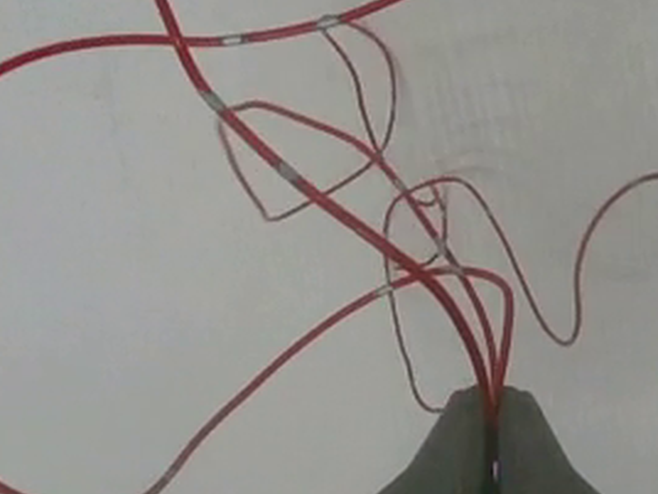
Straight-line distance, the point at [153, 175] to the point at [448, 293], in cm? Return JSON.
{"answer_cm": 12.8}

Can you tell how far the point at [448, 293] is from the camera, in cm? Return JSON.
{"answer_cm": 33.1}

What distance separates the point at [629, 323] from the camera, in cm? Return JSON.
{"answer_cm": 29.9}

I'm trying to tell which is farther from the camera, the point at [487, 40] or the point at [57, 333]. Return JSON.
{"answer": "point at [57, 333]"}

Tell me the distance from the camera to the point at [153, 175]. Give it in cm. Return JSON.
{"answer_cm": 38.6}

In the actual world, the point at [57, 333] is how far from the point at [47, 244], in cm? Return JSON.
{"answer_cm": 3.9}

What's the distance to the point at [47, 244] from the camera position, in cm? Return JSON.
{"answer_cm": 42.3}

Is the separation between the point at [315, 153] and the camera under 71 cm? Return JSON.
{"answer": true}

